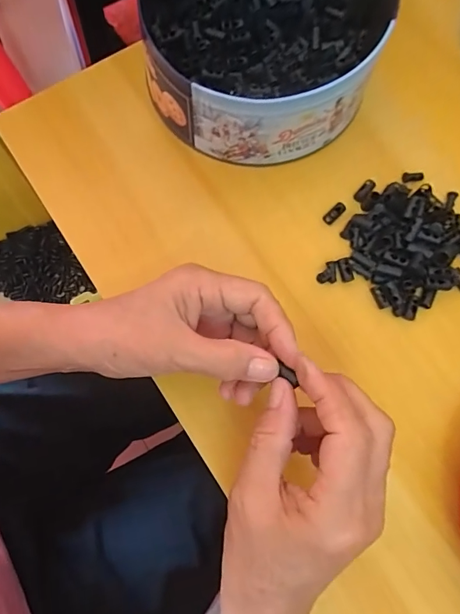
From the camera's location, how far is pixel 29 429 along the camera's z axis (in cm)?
39.3

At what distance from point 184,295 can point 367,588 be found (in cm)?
22.8

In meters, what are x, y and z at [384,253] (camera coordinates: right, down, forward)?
(0.115, -0.040, 0.326)

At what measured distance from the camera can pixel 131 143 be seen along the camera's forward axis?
36.8 cm

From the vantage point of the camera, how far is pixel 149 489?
1.346ft

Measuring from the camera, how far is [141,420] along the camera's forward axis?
425 millimetres

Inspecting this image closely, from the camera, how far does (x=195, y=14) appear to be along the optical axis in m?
0.34

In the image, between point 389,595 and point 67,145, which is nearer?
point 389,595

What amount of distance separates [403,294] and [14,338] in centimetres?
27.3

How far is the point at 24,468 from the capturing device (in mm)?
385

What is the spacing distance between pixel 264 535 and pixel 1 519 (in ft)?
0.96

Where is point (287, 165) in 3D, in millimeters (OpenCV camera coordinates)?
(45, -117, 349)

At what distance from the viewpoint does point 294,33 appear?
0.36 metres

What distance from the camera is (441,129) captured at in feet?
1.19

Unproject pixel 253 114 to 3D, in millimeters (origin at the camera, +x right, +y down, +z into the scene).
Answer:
(14, -131, 287)

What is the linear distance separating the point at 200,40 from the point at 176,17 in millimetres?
27

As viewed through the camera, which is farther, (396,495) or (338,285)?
(338,285)

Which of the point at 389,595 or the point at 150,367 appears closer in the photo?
the point at 150,367

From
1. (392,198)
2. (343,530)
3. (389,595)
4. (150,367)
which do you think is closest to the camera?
(343,530)

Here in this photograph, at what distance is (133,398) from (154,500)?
0.10 m

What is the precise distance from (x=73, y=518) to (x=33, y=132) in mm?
363

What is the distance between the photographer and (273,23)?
0.36 meters

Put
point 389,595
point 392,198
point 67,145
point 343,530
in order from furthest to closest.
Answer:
point 67,145 → point 392,198 → point 389,595 → point 343,530
